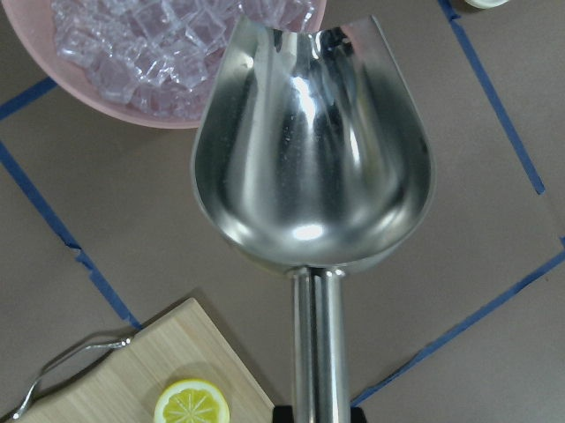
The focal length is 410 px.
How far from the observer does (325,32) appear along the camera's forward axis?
12.5 centimetres

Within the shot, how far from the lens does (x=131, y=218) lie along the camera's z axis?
354 millimetres

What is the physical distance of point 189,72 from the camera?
29.5 cm

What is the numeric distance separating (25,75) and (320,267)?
33.1 centimetres

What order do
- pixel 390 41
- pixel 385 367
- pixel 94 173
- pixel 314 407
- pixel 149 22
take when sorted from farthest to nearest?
1. pixel 385 367
2. pixel 390 41
3. pixel 94 173
4. pixel 149 22
5. pixel 314 407

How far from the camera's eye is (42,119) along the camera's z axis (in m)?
0.335

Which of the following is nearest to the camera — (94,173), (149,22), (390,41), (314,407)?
(314,407)

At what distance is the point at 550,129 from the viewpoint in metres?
0.406

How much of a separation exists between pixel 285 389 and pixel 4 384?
249mm

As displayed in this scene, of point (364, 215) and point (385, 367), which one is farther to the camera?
point (385, 367)

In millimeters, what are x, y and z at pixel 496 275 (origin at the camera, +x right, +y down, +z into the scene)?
(217, 67, 416)

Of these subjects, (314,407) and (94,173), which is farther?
(94,173)

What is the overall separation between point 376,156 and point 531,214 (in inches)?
14.37

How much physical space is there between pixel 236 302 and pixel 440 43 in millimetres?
307

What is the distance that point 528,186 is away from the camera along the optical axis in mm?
410

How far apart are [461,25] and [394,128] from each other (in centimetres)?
32.0

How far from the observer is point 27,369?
35.5 centimetres

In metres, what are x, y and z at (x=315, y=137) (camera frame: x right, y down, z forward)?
(0.010, -0.022, 0.124)

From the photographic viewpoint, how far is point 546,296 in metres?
0.428

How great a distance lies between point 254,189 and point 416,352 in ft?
1.164

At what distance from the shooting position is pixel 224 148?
12.7 centimetres

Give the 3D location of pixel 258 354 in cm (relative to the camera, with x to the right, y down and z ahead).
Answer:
(-2.4, 13.7, 38.5)
